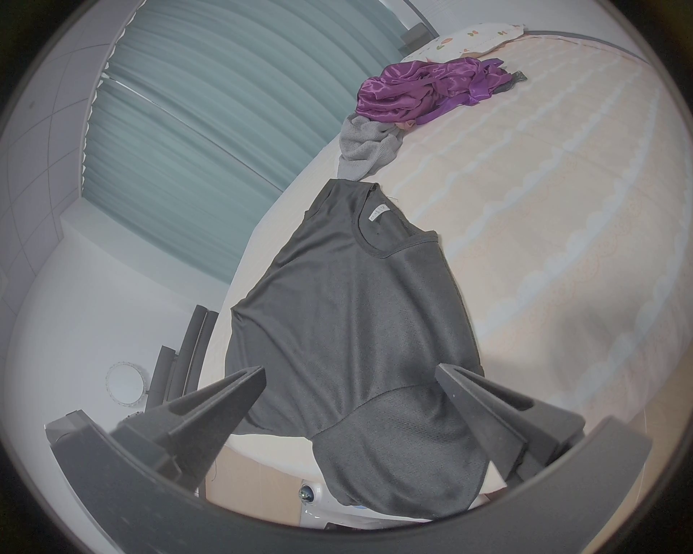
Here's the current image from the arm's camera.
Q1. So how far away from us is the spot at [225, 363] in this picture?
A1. The depth is 45.9 centimeters.

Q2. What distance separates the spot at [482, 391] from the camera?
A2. Its depth is about 5.5 centimeters.

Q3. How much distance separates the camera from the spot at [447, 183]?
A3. Roughly 20.5 centimeters from the viewpoint.

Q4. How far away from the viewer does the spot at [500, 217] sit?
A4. Roughly 14.0 centimeters from the viewpoint.

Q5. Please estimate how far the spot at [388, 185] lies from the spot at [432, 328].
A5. 25.2 centimeters

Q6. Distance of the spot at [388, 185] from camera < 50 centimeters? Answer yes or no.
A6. Yes.

